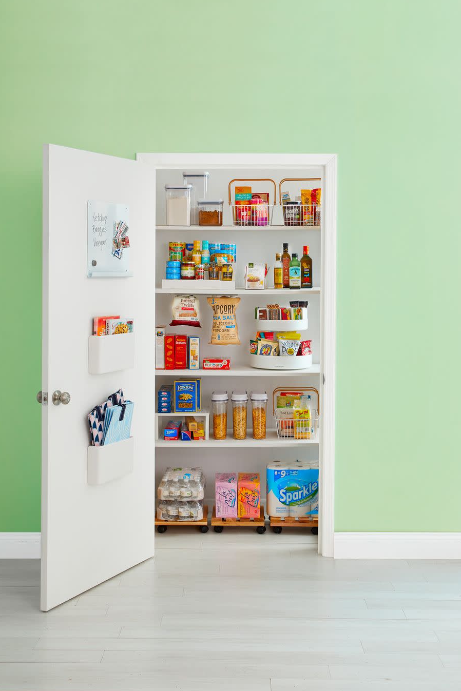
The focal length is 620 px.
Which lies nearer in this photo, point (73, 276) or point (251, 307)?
point (73, 276)

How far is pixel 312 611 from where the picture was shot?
2.74m

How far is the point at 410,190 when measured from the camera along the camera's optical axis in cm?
325

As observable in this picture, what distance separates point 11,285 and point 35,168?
0.63m

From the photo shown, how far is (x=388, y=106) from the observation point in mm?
3222

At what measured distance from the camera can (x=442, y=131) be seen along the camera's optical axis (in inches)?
127

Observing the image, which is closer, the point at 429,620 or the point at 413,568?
the point at 429,620

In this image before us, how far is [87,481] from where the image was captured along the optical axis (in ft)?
9.55

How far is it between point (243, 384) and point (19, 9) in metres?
2.43

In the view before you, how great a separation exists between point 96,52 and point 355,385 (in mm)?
2221

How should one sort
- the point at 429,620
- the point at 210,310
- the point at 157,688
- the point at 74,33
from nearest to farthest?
the point at 157,688, the point at 429,620, the point at 74,33, the point at 210,310

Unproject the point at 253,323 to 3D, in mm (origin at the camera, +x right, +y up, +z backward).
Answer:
(147, 136, -3878)

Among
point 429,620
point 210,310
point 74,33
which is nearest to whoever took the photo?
point 429,620

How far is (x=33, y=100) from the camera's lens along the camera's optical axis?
10.5ft

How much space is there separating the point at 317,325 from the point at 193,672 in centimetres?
220

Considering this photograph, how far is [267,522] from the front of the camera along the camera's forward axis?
375cm

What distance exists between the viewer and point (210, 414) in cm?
386

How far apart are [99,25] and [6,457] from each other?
2.33 m

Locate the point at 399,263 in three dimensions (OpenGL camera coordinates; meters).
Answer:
(0.90, 0.44, -3.28)

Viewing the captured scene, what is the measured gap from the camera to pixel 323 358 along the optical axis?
3327 millimetres

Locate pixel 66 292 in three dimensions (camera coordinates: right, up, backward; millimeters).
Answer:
(-736, 240, -2768)

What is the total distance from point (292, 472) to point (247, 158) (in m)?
1.79

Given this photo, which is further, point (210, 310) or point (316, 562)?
point (210, 310)
